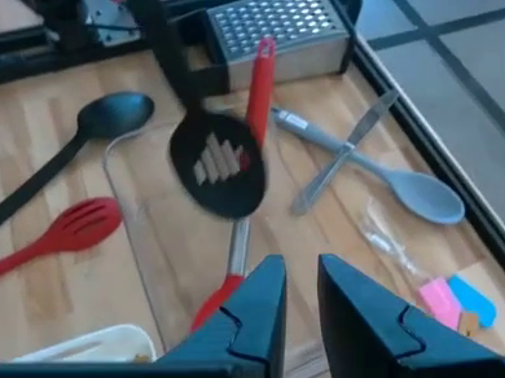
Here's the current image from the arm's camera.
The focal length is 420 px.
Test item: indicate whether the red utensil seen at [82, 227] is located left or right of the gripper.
Left.

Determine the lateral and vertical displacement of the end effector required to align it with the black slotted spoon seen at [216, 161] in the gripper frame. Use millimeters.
51mm to the left; 28mm down.

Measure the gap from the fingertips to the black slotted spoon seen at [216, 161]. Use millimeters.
227mm.

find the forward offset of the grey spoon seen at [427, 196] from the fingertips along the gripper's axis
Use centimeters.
38.1cm.

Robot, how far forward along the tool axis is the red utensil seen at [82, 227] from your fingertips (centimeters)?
31.5cm.

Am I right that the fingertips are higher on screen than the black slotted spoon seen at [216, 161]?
No.

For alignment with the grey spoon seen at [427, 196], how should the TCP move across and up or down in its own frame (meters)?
0.179m to the right; 0.113m down.

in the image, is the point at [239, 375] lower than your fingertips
Yes.

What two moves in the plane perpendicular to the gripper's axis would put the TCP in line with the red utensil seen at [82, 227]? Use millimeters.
210mm to the left; 125mm down.

